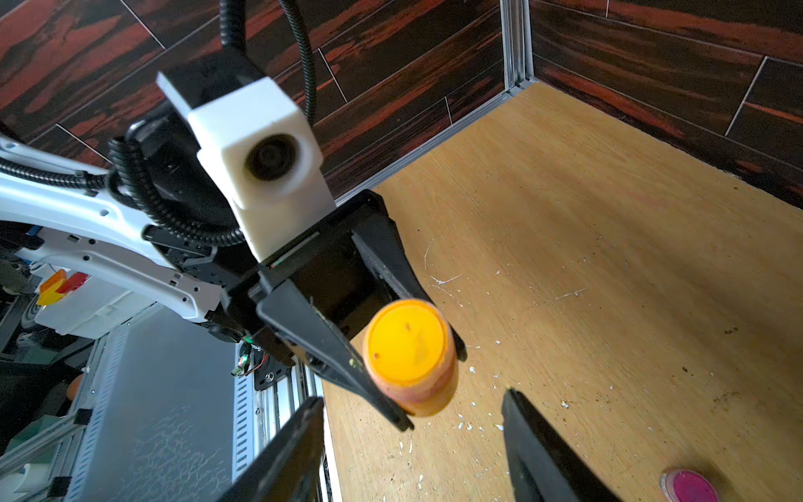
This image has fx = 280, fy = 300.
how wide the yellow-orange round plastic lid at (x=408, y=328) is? Roughly 1.2 inches.
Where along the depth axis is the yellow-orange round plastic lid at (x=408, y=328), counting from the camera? About 4.2 inches.
